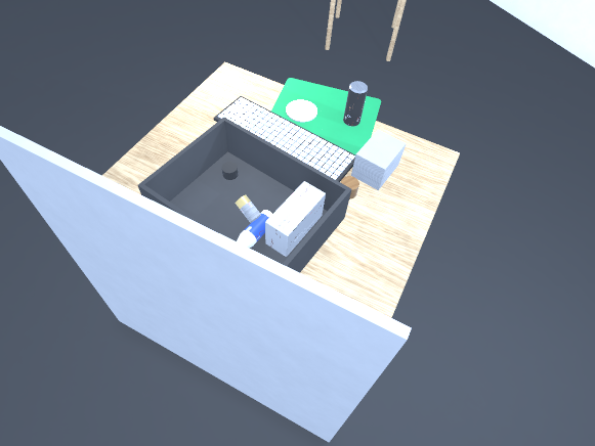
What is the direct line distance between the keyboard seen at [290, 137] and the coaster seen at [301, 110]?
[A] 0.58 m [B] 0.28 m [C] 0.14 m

C

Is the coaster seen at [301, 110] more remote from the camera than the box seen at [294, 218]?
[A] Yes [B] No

A

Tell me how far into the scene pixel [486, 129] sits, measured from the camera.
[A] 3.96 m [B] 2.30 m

B

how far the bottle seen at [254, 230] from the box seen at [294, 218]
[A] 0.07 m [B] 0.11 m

B

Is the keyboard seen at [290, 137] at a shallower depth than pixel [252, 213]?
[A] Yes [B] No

B

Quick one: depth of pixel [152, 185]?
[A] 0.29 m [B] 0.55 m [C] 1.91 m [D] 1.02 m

D

